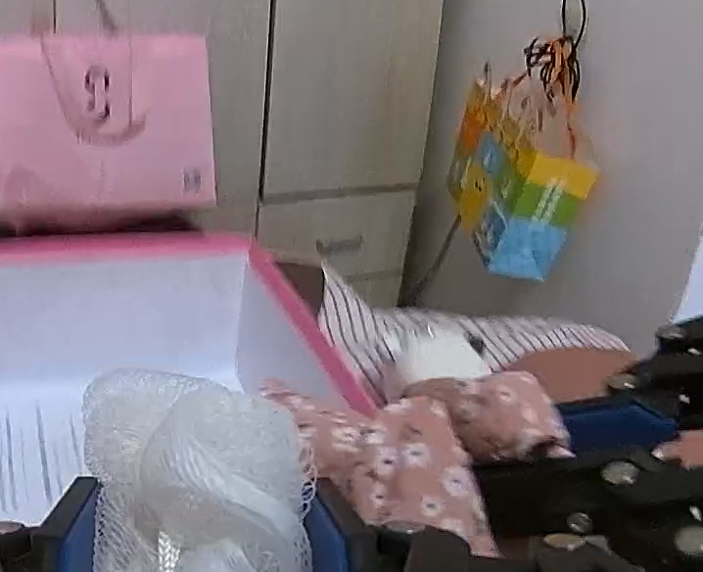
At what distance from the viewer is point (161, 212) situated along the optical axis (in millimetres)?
995

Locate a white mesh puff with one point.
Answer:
(199, 485)

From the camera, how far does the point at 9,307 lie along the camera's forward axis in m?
0.430

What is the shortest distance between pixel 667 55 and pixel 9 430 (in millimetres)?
878

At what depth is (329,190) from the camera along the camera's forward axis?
4.381 feet

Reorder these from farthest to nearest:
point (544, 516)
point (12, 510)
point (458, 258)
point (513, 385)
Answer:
1. point (458, 258)
2. point (12, 510)
3. point (513, 385)
4. point (544, 516)

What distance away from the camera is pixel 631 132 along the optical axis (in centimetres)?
95.0

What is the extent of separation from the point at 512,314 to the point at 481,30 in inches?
19.54

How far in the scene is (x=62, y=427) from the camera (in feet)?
1.410

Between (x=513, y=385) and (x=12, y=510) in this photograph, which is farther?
(x=12, y=510)

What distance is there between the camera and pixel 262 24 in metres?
1.121

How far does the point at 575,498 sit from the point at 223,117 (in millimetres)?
1087

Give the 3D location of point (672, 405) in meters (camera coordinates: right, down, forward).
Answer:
(0.089, 0.031, 0.185)

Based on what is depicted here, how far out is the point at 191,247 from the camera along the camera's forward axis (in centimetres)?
46.5

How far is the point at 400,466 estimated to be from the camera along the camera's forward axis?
0.512 feet

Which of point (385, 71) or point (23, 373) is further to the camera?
point (385, 71)

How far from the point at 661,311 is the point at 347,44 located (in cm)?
67.4

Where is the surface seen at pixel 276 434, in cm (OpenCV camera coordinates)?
(-1.3, 2.7, 13.3)
